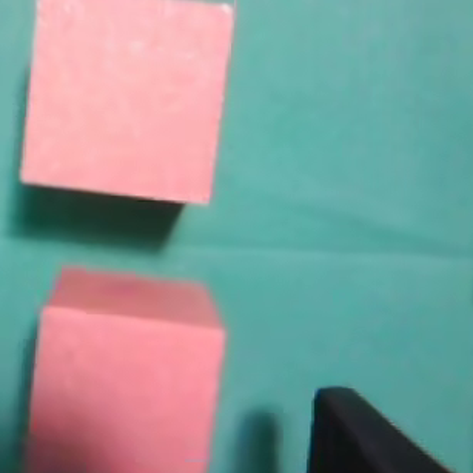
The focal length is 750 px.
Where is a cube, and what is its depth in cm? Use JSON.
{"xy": [130, 347], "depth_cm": 12.1}
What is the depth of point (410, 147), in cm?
14.7
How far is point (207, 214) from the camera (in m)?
0.150
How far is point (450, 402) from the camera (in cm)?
15.4
